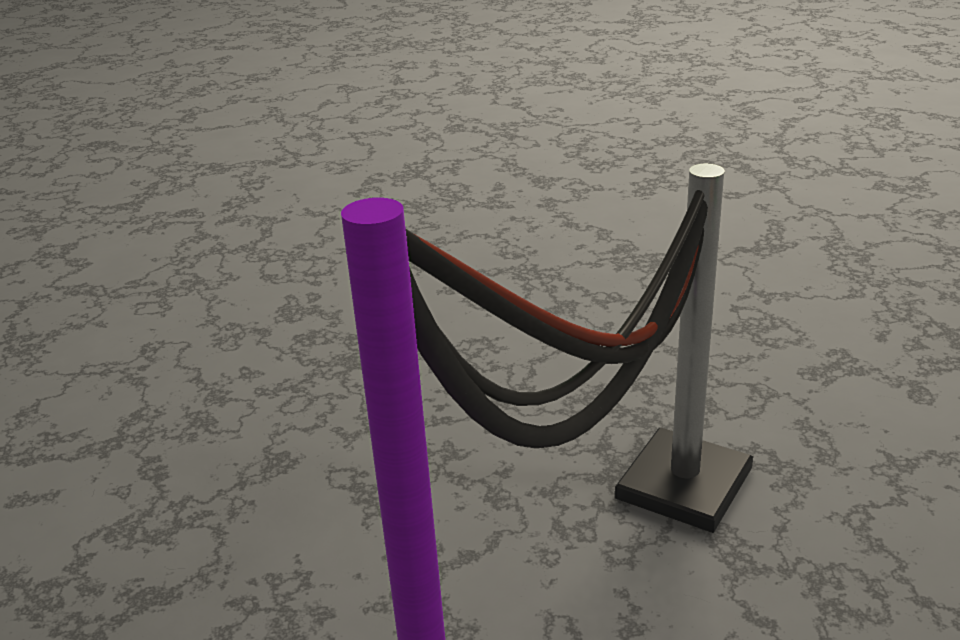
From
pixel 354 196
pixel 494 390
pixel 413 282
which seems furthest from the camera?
pixel 354 196

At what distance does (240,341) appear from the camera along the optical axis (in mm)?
934

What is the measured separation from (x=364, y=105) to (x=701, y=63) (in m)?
0.539

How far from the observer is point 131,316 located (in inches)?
38.75

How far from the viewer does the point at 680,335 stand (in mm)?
662

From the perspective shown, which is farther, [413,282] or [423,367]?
[423,367]

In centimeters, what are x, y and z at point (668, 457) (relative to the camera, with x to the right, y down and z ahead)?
(13.8, 10.1, 73.5)

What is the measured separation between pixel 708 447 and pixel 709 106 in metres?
0.797

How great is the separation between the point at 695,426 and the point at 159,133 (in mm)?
1019

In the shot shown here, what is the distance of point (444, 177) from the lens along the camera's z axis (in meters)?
1.244

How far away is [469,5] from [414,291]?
1.748m

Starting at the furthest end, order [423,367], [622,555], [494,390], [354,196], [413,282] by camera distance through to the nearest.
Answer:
[354,196]
[423,367]
[622,555]
[494,390]
[413,282]

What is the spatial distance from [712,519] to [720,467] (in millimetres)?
54

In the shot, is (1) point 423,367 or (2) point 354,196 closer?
(1) point 423,367

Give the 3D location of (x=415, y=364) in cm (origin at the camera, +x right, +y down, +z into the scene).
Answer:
(-2.3, 1.6, 35.1)

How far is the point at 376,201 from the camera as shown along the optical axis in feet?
1.083

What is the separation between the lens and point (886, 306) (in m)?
0.930

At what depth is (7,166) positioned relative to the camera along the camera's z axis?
1.351 m

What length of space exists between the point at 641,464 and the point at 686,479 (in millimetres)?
35

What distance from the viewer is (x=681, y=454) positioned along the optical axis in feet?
2.313

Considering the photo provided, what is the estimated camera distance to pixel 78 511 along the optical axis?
2.425 ft

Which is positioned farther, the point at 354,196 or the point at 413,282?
the point at 354,196

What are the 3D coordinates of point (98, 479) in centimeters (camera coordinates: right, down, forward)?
(-29.4, 12.3, 77.0)
